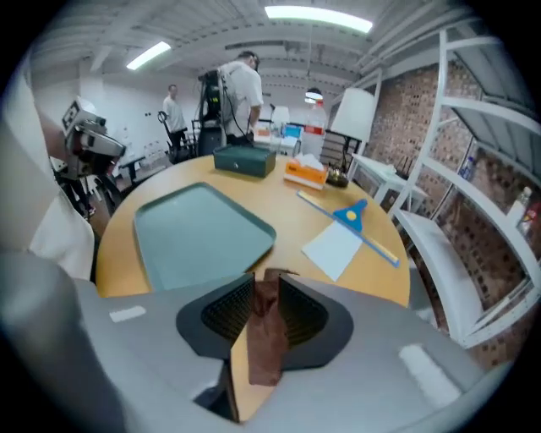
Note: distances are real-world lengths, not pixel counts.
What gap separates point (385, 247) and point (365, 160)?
149.3 centimetres

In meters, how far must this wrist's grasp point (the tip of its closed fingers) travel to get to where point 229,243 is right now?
0.15

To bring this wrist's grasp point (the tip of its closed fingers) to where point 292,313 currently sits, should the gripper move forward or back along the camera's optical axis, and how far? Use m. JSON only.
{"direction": "back", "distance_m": 0.021}

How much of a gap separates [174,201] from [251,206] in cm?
23.4

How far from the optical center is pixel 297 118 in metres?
3.91

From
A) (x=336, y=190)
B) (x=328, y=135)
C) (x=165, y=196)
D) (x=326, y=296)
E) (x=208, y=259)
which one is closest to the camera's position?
(x=326, y=296)

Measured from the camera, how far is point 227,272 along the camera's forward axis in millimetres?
195

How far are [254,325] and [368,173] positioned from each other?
4.982 ft

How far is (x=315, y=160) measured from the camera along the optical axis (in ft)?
1.47

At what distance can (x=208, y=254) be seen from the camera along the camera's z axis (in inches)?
8.51

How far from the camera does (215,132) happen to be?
35.40 inches

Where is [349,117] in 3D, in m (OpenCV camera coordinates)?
(0.301, -0.357, 0.361)

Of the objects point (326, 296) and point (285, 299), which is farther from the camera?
point (285, 299)

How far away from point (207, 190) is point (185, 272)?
0.894 feet

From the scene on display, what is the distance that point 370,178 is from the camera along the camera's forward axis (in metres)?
1.07

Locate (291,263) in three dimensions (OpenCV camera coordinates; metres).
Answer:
(0.040, 0.093, 0.222)

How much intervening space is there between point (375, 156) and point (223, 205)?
2.79m

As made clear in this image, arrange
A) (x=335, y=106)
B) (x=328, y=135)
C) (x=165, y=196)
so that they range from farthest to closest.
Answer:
1. (x=335, y=106)
2. (x=328, y=135)
3. (x=165, y=196)

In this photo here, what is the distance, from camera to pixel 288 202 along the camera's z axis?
37.1 centimetres

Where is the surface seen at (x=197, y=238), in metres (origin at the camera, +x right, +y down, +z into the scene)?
(-0.148, 0.054, 0.240)

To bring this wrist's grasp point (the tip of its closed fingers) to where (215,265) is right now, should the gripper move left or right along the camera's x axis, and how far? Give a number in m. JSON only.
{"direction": "left", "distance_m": 0.085}

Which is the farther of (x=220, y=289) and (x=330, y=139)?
(x=330, y=139)

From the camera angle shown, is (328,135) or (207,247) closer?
(207,247)

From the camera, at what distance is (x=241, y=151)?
520 mm

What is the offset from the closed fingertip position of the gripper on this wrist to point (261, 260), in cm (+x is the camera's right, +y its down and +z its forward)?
(-0.7, 3.4, 11.5)

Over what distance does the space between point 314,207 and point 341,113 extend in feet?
1.32

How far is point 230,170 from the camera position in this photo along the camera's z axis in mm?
518
